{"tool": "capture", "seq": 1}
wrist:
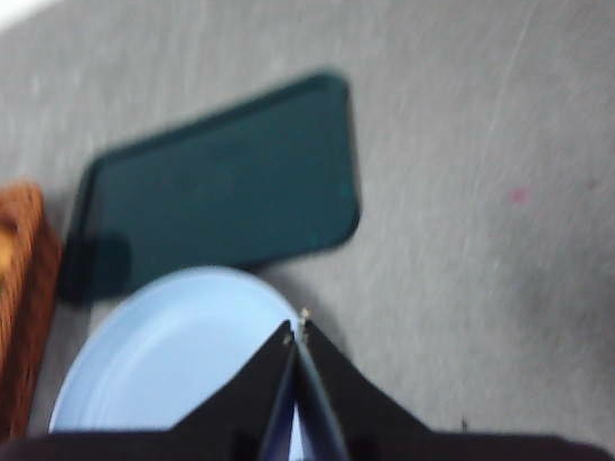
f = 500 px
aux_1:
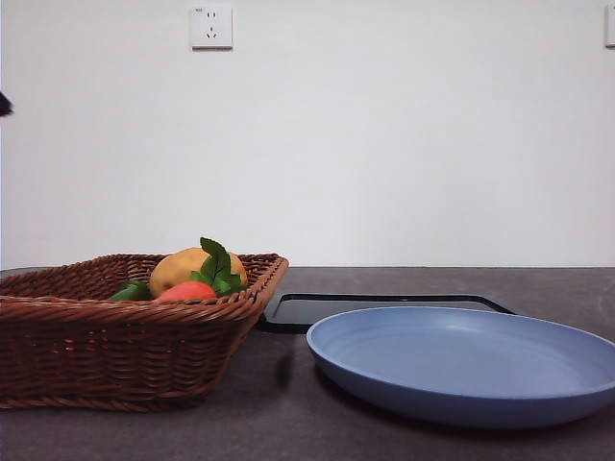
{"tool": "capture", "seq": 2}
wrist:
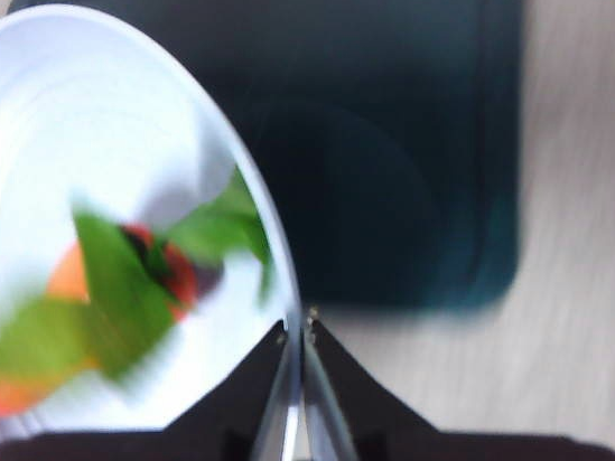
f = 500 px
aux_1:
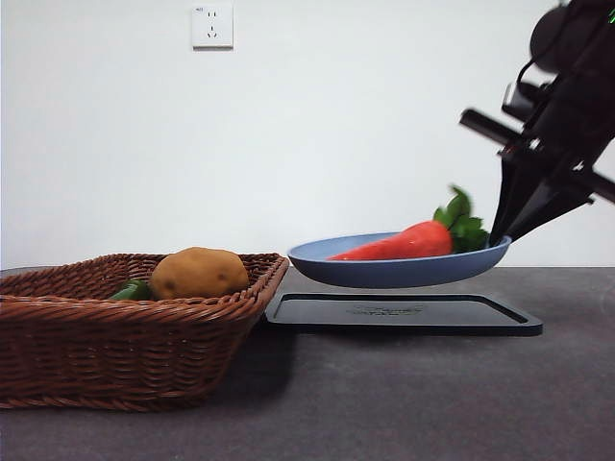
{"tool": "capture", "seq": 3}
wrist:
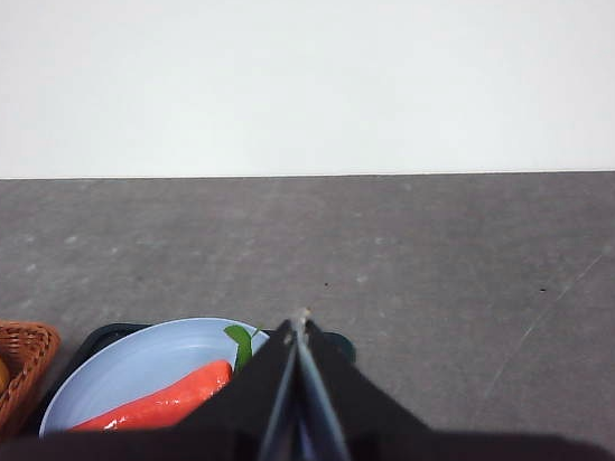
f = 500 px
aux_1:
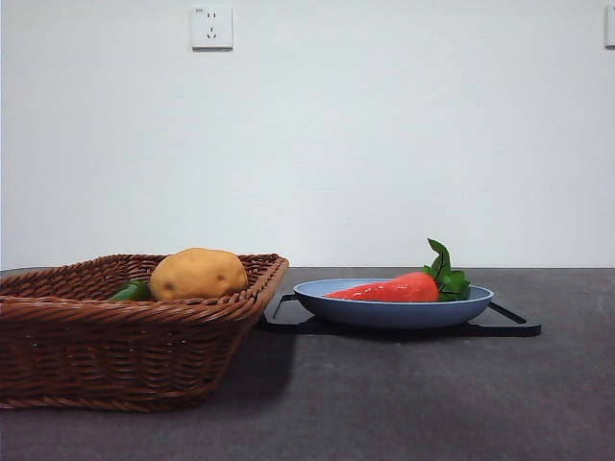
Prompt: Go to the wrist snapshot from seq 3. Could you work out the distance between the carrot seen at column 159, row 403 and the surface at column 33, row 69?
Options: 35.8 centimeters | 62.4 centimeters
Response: 62.4 centimeters

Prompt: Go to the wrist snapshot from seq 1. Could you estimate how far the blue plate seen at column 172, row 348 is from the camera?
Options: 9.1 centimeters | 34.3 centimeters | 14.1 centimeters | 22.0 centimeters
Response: 34.3 centimeters

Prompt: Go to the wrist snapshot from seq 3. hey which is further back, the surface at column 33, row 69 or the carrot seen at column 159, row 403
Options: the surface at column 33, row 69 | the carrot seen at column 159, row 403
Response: the surface at column 33, row 69

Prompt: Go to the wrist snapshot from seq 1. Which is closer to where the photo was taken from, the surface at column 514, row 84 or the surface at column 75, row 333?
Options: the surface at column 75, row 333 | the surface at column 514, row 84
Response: the surface at column 514, row 84

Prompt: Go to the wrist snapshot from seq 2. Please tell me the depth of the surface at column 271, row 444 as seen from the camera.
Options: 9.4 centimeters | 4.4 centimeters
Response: 9.4 centimeters

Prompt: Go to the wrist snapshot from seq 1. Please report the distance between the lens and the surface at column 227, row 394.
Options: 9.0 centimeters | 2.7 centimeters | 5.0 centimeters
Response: 9.0 centimeters

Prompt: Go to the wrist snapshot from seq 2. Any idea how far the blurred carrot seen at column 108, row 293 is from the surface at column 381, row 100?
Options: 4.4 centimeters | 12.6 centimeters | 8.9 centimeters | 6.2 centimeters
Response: 12.6 centimeters

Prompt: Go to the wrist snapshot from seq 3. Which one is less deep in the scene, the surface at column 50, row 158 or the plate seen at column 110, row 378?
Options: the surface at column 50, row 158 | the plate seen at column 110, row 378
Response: the plate seen at column 110, row 378

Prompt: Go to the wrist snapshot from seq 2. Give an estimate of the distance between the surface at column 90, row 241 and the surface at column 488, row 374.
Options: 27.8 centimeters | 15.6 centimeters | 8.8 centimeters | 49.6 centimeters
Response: 15.6 centimeters

